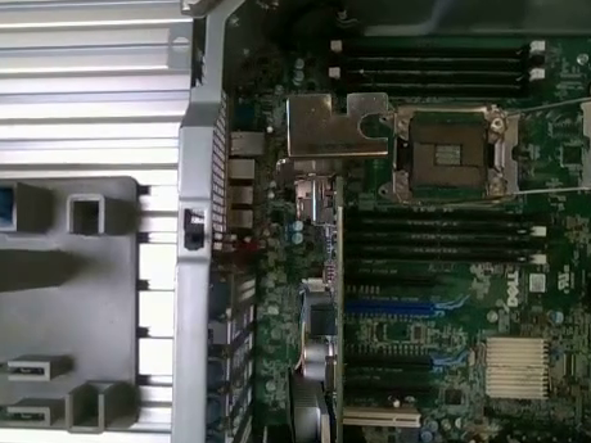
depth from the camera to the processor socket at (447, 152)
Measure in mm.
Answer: about 388 mm
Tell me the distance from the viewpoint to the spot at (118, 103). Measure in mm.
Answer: about 424 mm
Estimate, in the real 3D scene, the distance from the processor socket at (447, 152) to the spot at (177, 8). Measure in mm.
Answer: about 251 mm
